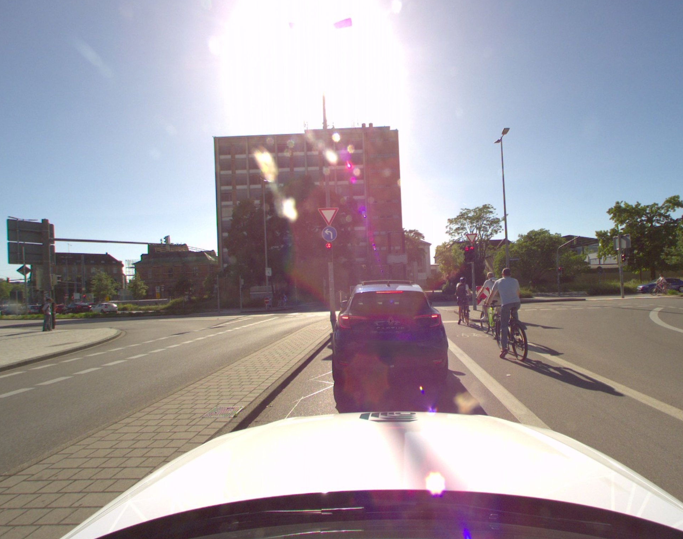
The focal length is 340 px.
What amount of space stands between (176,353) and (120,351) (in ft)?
7.69

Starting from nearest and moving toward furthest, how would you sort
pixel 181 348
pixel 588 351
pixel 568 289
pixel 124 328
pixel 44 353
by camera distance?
pixel 588 351 < pixel 181 348 < pixel 44 353 < pixel 124 328 < pixel 568 289

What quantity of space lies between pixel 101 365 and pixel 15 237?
17652 millimetres

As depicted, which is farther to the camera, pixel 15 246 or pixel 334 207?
pixel 15 246

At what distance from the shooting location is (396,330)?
4894 millimetres

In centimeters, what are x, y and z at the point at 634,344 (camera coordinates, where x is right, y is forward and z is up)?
(682, 716, -172)

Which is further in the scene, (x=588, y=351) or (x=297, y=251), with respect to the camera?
(x=297, y=251)

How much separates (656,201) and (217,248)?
82.2 meters

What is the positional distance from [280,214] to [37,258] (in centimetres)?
3444

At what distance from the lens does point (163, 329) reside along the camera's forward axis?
1700 centimetres

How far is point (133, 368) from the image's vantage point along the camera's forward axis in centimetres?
760

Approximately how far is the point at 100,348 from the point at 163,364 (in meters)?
5.46

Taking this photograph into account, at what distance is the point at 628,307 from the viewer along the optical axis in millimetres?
14072

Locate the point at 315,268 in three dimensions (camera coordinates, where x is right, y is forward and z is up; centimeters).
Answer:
(-359, 5232, 10)

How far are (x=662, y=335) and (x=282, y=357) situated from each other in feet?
31.6

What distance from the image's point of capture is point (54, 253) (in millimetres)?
22153

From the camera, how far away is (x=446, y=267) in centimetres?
7671

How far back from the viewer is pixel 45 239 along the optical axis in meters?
21.5

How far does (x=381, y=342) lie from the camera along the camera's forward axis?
16.4 ft

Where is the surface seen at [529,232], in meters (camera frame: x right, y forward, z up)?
(24.97, 42.80, 4.86)

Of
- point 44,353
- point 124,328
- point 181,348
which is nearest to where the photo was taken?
point 181,348

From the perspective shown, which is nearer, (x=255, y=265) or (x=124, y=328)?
(x=124, y=328)

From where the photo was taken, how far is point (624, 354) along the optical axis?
20.6 feet
